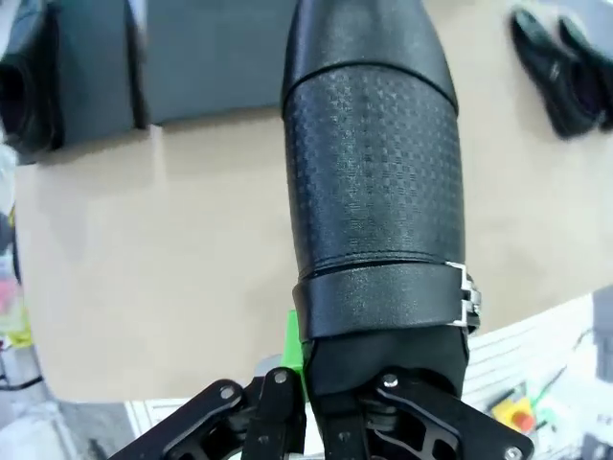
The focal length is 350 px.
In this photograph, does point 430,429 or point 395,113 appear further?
point 395,113

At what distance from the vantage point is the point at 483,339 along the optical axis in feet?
2.015

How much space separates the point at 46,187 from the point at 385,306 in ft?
1.843

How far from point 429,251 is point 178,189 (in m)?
0.415

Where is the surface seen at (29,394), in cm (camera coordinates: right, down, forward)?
(-137.9, 78.6, 118.8)

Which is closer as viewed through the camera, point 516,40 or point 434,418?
point 434,418

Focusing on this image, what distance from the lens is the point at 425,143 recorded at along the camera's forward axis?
111 mm

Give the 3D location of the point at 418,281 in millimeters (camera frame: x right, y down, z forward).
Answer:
(33, 14, 101)

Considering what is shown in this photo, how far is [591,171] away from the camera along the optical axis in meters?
0.498

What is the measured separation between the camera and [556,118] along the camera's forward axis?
1.569 ft

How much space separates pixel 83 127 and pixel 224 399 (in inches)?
17.04

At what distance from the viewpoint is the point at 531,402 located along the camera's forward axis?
59.1 cm

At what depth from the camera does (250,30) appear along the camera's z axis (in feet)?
1.251

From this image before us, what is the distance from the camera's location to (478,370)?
2.004ft

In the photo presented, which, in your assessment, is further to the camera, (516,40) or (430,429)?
(516,40)

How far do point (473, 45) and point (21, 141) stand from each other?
2.262ft

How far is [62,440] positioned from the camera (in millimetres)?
1201
